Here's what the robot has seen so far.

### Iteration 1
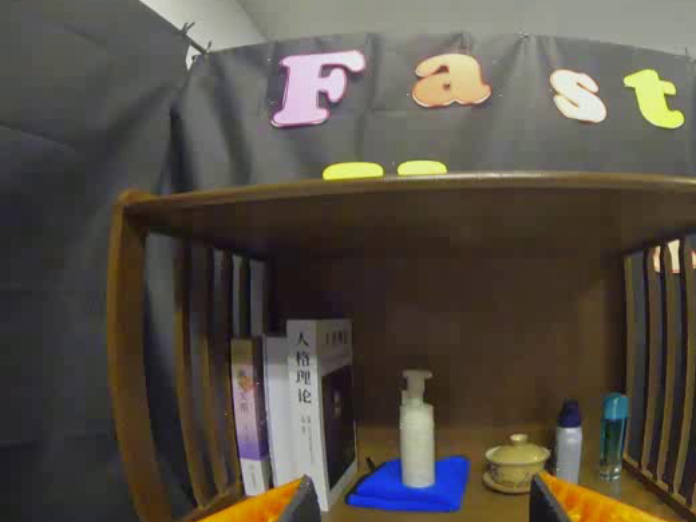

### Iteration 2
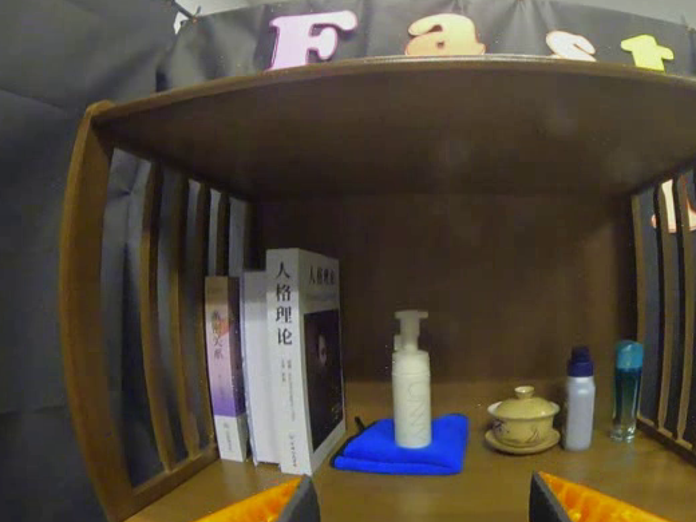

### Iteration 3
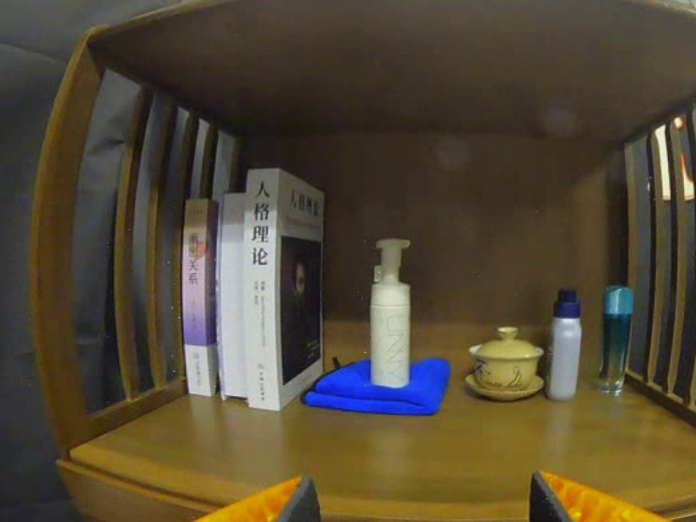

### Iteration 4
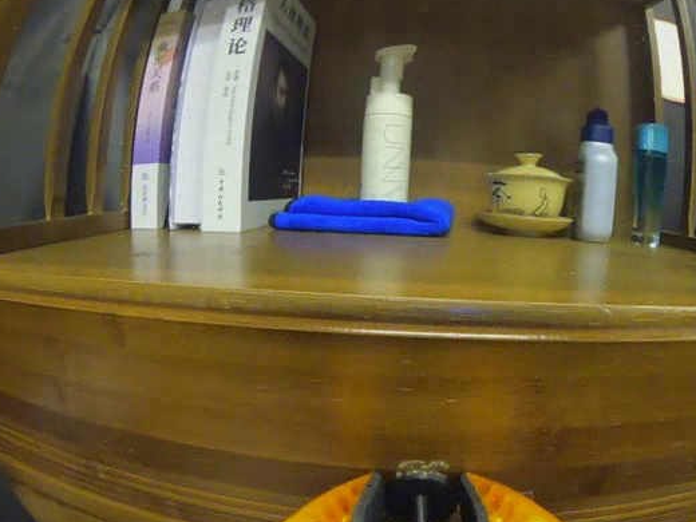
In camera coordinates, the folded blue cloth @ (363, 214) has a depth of 342 mm.
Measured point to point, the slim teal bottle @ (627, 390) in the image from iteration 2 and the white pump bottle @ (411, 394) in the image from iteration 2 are 264 mm apart.
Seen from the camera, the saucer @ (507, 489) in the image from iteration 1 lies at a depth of 447 mm.
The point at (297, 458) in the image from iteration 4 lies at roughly 137 mm from the camera.
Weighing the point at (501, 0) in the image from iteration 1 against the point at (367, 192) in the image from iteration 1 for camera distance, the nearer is the point at (367, 192) in the image from iteration 1.
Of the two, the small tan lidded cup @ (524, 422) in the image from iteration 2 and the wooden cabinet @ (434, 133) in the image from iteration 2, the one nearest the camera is the wooden cabinet.
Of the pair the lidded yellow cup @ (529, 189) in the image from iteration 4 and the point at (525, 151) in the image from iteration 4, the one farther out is the point at (525, 151) in the image from iteration 4.
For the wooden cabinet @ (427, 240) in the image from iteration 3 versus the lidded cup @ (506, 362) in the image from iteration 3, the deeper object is the wooden cabinet.
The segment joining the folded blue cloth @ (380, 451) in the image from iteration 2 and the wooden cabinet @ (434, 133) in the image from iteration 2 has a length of 365 mm.
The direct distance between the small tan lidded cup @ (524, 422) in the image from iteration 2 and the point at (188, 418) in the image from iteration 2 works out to 359 mm.
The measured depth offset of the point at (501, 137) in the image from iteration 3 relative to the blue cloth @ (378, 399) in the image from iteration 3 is 128 mm.
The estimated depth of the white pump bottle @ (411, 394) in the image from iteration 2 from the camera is 456 mm.
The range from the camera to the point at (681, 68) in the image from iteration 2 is 994 mm.
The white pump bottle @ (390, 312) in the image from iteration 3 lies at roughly 460 mm from the camera.
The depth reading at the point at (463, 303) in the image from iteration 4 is 131 mm.
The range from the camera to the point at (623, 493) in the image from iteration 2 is 287 mm.
